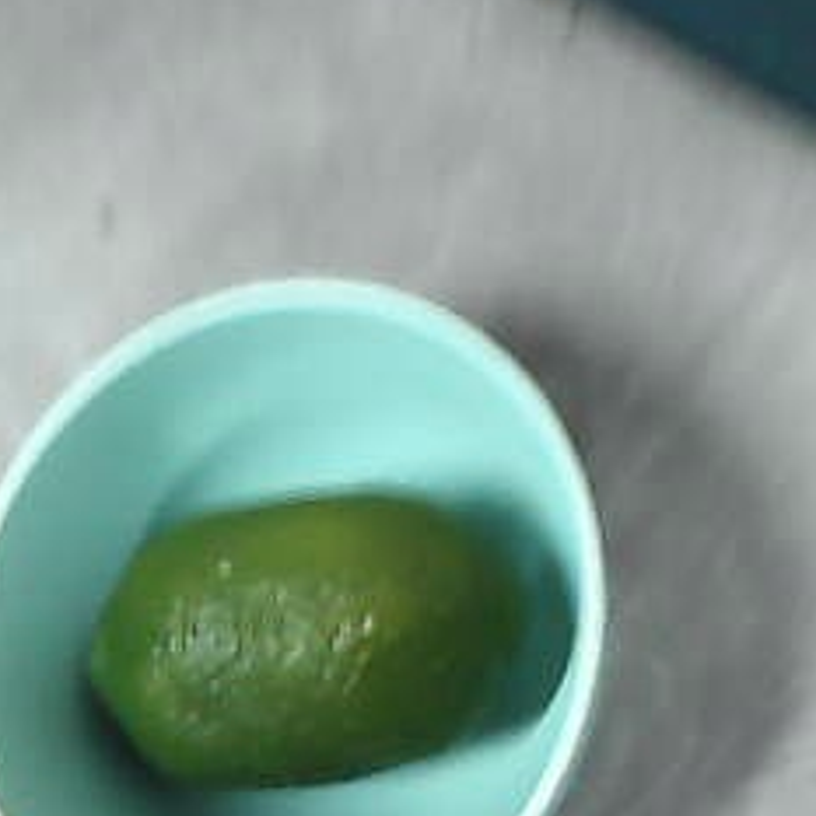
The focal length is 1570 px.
the avocado seen at column 306, row 635 aperture needed: 5 cm.
the avocado seen at column 306, row 635 longest visible dimension: 8 cm.
camera range to the teal bowl seen at column 40, row 604: 29 cm.
